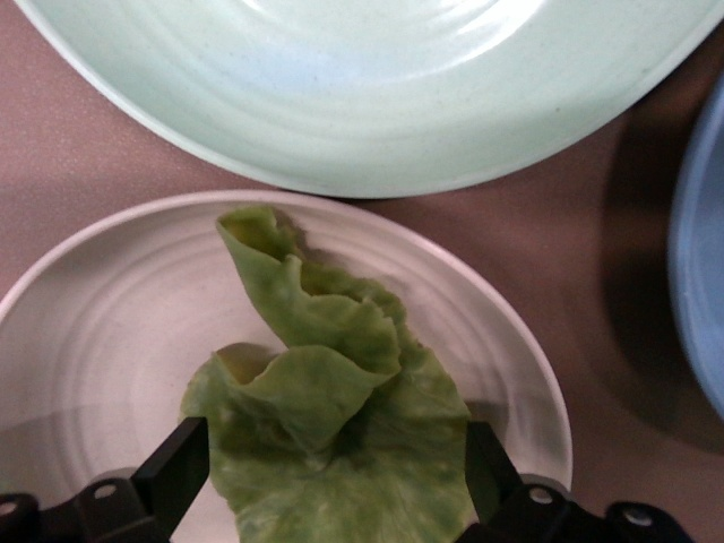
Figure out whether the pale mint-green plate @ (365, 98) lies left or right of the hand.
I'm going with right.

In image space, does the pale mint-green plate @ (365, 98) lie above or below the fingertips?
The pale mint-green plate @ (365, 98) appears above the fingertips in the camera image.

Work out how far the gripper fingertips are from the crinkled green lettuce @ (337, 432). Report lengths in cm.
The gap is 1.9 cm.

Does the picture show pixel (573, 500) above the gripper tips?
No.

